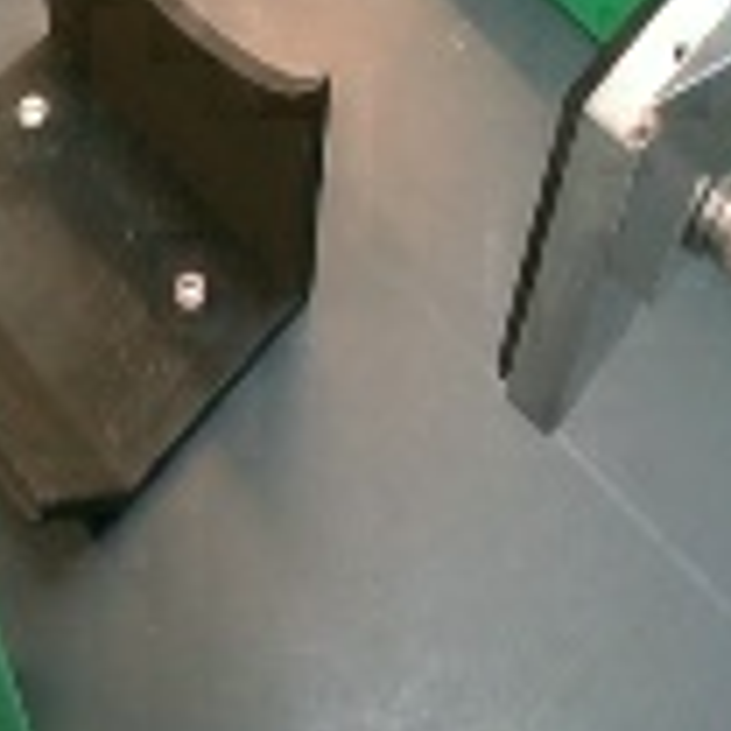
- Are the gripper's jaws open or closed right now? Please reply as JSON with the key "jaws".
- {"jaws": "open"}
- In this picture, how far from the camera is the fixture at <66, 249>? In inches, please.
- 13.0 inches
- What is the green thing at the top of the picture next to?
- It is next to the upper part of the grey and white jaw on the right.
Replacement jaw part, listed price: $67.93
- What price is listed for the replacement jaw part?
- $67.93
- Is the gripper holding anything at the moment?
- No, there is nothing between the gripper's jaws but the bare grey surface beyond.
